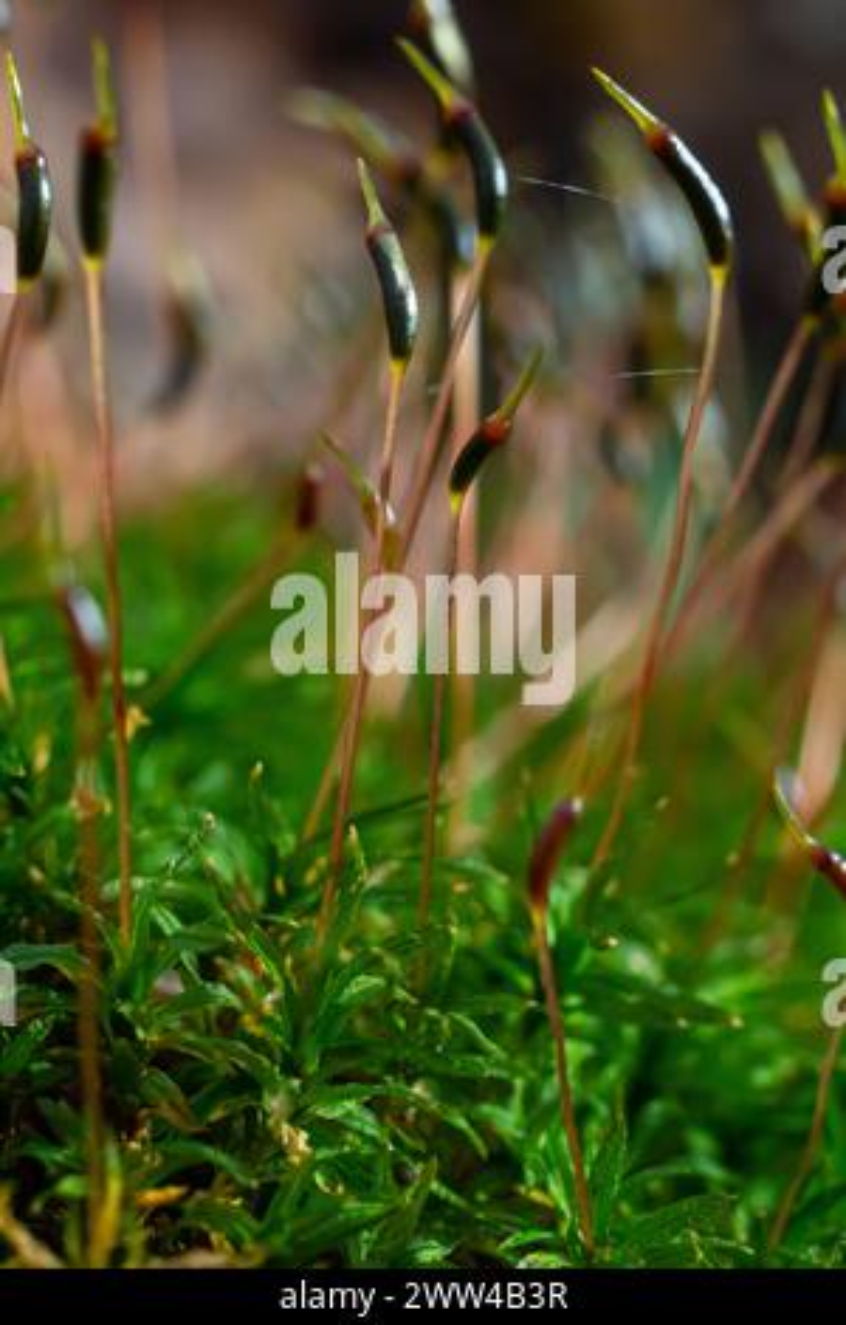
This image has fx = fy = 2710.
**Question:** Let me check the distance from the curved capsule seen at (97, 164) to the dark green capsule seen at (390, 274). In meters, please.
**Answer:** 0.008 metres

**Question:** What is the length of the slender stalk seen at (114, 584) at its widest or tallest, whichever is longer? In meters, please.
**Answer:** 0.015 metres

